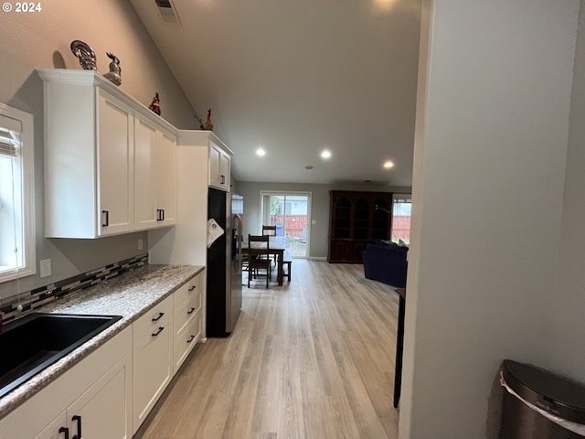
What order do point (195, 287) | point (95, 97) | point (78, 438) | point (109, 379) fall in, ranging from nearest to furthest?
1. point (78, 438)
2. point (109, 379)
3. point (95, 97)
4. point (195, 287)

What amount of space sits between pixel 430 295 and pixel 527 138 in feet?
3.07

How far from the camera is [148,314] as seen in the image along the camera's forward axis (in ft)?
5.72

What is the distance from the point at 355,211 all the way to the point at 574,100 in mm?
6404

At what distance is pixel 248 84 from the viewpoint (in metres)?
3.81

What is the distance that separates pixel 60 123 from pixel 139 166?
57cm

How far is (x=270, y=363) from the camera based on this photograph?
2559 mm

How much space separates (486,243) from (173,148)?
9.24 ft

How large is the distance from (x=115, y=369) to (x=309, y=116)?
4337mm

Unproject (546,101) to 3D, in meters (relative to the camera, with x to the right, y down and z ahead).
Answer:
(1.27, -0.59, 1.31)

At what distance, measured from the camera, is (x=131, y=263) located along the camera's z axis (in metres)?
2.57

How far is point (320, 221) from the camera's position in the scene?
26.6ft

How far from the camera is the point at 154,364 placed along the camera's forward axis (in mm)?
1843

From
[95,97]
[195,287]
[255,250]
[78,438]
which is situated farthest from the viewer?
[255,250]

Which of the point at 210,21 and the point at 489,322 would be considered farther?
the point at 210,21

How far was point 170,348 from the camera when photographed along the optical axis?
2102 millimetres

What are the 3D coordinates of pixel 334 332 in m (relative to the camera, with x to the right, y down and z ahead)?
(0.52, 1.40, 3.26)

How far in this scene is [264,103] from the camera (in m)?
4.27

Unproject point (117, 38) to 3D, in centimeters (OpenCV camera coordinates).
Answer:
(-156, -161, 233)

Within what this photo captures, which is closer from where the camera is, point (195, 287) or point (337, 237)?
point (195, 287)

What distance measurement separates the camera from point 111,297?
1.83m

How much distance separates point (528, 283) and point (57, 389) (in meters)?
2.21

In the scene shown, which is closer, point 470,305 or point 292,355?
point 470,305
